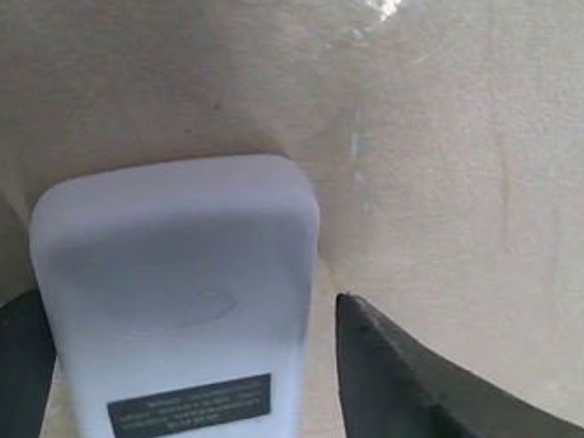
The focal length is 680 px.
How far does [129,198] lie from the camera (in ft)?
0.39

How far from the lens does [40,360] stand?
0.13 m

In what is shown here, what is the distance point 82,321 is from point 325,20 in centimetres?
7.2

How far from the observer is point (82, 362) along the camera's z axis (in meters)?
0.13

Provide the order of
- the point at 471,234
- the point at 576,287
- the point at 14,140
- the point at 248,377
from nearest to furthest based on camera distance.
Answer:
the point at 14,140 → the point at 248,377 → the point at 471,234 → the point at 576,287

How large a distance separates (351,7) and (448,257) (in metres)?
0.07

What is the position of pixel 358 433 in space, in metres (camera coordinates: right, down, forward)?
(0.012, 0.038, 0.125)

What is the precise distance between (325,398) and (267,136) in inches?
3.76

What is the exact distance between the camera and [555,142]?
0.513 feet

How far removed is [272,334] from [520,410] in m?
0.06

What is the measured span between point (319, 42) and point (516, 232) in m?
0.08

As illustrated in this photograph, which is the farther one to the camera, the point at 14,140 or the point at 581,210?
the point at 581,210

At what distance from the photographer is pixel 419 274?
17.4 centimetres

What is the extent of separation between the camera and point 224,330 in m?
0.14

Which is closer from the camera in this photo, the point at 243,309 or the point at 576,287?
the point at 243,309

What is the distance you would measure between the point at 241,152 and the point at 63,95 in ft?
0.12

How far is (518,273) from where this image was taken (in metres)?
0.18

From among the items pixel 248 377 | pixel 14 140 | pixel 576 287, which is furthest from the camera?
pixel 576 287

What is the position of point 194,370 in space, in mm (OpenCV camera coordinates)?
(-21, 32, 143)

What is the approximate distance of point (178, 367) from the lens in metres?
0.14

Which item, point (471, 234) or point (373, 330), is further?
point (471, 234)

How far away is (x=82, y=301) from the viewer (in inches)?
4.86

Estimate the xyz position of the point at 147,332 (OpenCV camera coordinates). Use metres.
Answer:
(-0.029, 0.022, 0.133)
